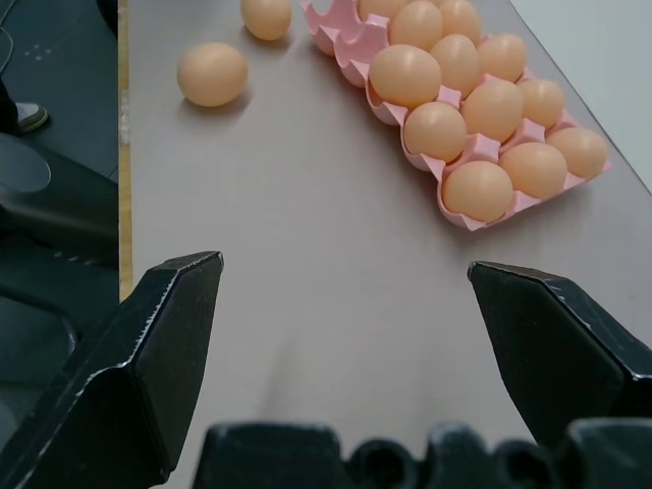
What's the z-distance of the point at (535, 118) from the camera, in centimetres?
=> 28.0 cm
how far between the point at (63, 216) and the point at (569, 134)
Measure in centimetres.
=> 44.4 cm
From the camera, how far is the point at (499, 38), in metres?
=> 0.307 m
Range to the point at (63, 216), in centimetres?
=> 39.5 cm
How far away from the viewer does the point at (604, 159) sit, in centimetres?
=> 26.4 cm
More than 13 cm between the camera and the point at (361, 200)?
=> Yes
